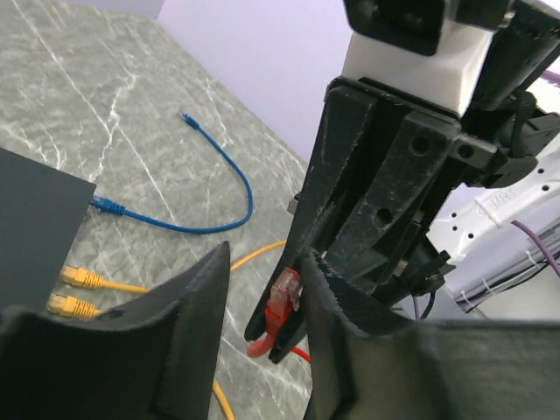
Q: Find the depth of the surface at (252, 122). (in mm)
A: 766
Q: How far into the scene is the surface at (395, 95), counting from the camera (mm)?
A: 151
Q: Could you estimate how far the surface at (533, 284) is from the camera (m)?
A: 0.76
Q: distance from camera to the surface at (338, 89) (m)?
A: 0.15
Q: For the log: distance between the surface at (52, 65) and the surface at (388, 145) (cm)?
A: 52
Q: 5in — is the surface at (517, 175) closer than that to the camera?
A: no
